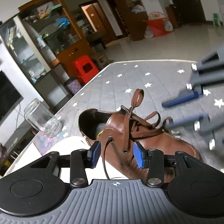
The real-world distance between the spot at pixel (155, 134) and the grey star-print quilted mat near (151, 77) is approximately 272 mm.
The distance between the lens and the spot at pixel (43, 24) is 1728 mm.
As far as I can tell, the grey star-print quilted mat near (151, 77) is 397 mm from the camera.
